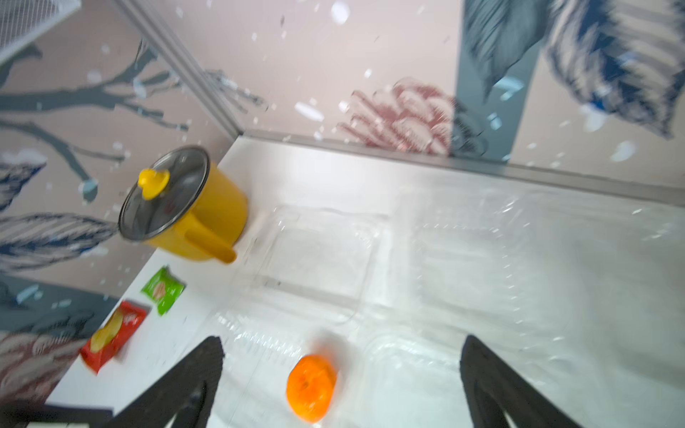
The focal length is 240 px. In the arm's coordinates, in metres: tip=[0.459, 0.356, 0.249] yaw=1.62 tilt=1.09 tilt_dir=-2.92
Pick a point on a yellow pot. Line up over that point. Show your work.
Yellow pot: pixel (184, 210)
Where the gripper would land: (405, 374)
Error right in the image ≈ -0.272 m
Error up in the image ≈ 0.184 m
Image right, in the arm's axes = (cos(yaw), sin(yaw)) = (cos(1.62), sin(1.62)) = (-0.049, 0.999)
Image up, in the arm's axes = (-sin(yaw), cos(yaw)) = (-0.999, -0.049)
Move = error right × image right + error up × image up = -0.272 × (-0.049, 0.999) + 0.184 × (-0.999, -0.049) = (-0.170, -0.281) m
Goal = tip + move = (0.459, 0.356) + (-0.170, -0.281) = (0.289, 0.075) m
Length of the move = √((-0.170)² + (-0.281)²) = 0.328 m
Lined up before the move (within 0.02 m)? 0.328 ≥ 0.02, so no
